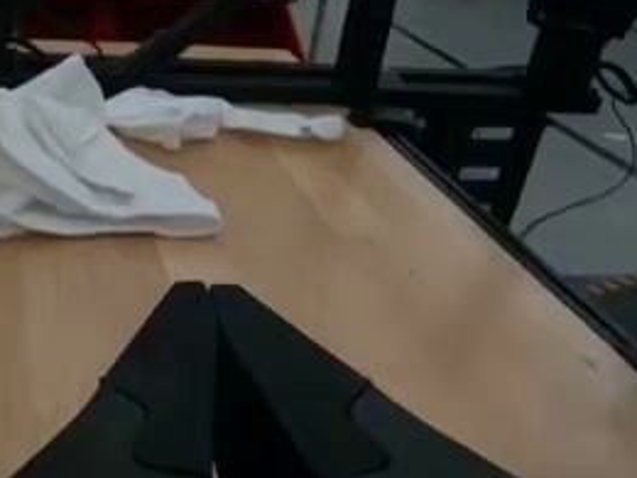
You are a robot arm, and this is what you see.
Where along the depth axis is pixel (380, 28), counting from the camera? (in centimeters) ~77.0cm.
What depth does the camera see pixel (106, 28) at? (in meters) ~1.956m.
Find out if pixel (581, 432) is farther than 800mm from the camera No.
